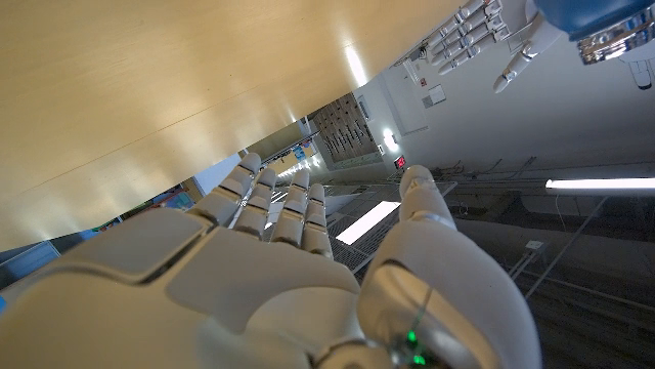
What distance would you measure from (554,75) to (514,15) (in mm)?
3895

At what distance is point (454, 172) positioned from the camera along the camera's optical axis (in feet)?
14.696

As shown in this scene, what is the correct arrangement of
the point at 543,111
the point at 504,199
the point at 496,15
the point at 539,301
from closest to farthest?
the point at 496,15 → the point at 539,301 → the point at 543,111 → the point at 504,199

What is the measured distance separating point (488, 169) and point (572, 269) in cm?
210.4

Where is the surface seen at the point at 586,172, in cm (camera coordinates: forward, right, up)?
(311.6, 362.7, 21.9)

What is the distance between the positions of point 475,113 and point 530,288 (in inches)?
102.21

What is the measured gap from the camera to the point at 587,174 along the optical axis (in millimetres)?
3112

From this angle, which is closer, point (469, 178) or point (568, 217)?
point (568, 217)

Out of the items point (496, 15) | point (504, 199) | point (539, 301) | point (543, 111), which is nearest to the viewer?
point (496, 15)

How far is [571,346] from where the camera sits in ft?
7.461

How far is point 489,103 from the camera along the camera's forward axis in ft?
11.804

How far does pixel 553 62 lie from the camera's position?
9.441 feet

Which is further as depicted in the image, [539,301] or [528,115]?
[528,115]

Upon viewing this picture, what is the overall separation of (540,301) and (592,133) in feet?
7.009

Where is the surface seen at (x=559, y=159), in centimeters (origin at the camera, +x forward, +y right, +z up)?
(328.2, 342.1, 40.9)

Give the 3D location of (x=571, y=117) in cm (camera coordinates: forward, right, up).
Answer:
(297.9, 326.6, 88.1)

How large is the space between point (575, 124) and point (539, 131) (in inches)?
14.08

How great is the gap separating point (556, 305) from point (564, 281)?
267 millimetres

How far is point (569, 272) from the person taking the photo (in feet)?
7.616

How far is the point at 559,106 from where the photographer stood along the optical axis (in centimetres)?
301.8

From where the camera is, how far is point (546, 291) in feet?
8.001

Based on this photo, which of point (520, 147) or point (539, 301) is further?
point (520, 147)

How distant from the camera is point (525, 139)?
347.4 centimetres
